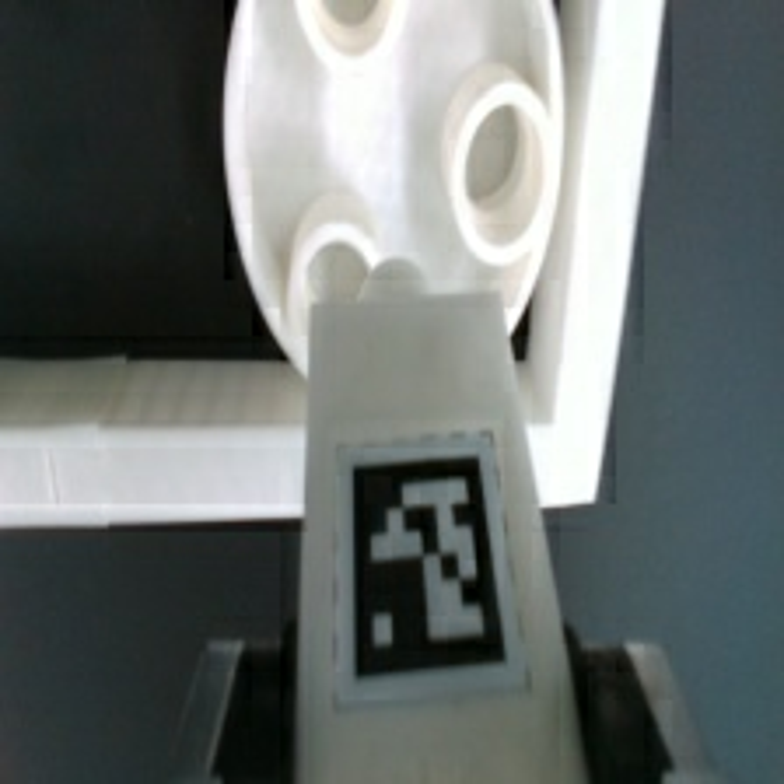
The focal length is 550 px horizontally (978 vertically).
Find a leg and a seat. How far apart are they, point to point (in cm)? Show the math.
Leg: pixel (533, 173), depth ~ 18.1 cm
Seat: pixel (379, 141), depth ~ 18.6 cm
Difference across the image ~ 5.1 cm
Depth difference = 18.6 - 18.1 = 0.5 cm
Straight-line distance = sqrt(difference across the image**2 + depth difference**2) = sqrt(5.1**2 + 0.5**2) = 5.1 cm
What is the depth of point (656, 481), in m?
0.241
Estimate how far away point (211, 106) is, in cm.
18.3
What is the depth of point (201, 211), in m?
0.191
